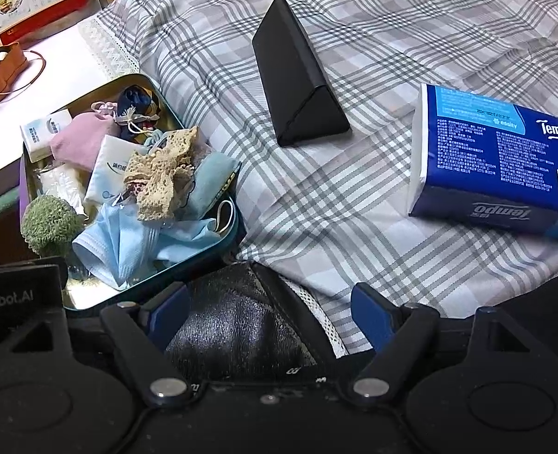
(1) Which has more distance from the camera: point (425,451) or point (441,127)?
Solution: Measured from the camera, the farther of point (441,127) and point (425,451) is point (441,127).
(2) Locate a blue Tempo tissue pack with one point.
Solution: (504,149)
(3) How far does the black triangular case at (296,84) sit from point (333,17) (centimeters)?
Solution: The direct distance between point (333,17) and the black triangular case at (296,84) works out to 23 centimetres.
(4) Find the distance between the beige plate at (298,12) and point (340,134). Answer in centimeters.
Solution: I can't tell, because I don't see any beige plate.
